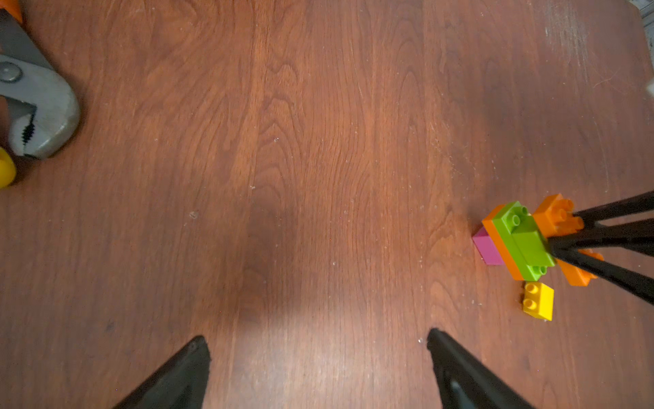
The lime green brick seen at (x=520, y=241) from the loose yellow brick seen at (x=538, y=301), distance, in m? 0.08 meters
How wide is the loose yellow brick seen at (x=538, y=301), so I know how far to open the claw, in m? 0.03 meters
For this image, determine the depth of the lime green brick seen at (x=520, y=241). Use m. 0.21 meters
